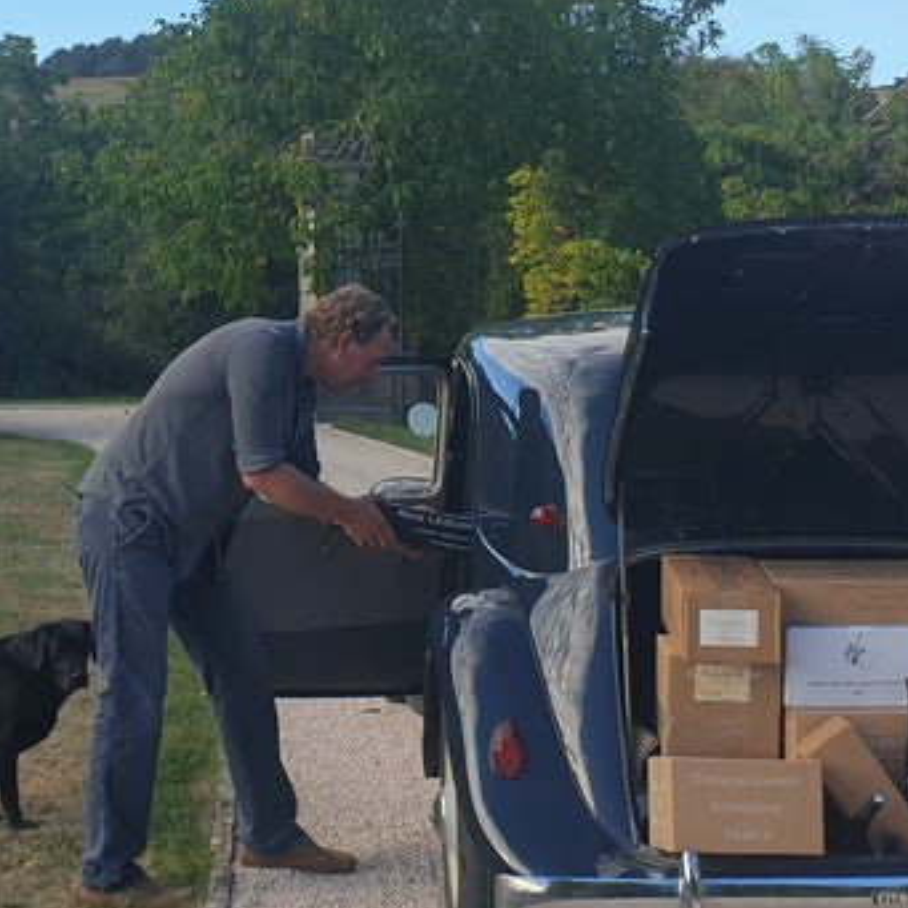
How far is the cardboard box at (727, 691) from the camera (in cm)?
417.6
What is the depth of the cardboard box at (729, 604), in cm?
419.1
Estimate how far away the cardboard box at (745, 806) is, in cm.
392.8
